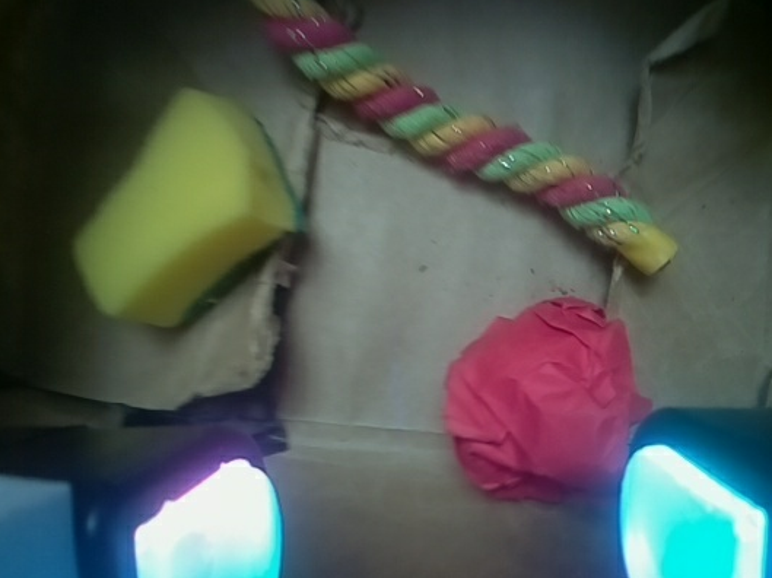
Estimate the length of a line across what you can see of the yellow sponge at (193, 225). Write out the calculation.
Real size ≈ 3.8 cm
Opposite edges: (124, 177), (246, 262)
Apparent size = √((246 − 124)² + (262 − 177)²) = 149 px
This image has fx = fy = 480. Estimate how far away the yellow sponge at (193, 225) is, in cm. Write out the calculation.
Depth = focal length × real size / apparent size = 480 × 3.8 / 149 = 12.2 cm
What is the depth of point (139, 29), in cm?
15.5
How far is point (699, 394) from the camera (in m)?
0.157
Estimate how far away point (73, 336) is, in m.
0.145
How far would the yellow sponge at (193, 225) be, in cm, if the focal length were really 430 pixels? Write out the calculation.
Depth = focal length × real size / apparent size = 430 × 3.8 / 149 = 11.0 cm
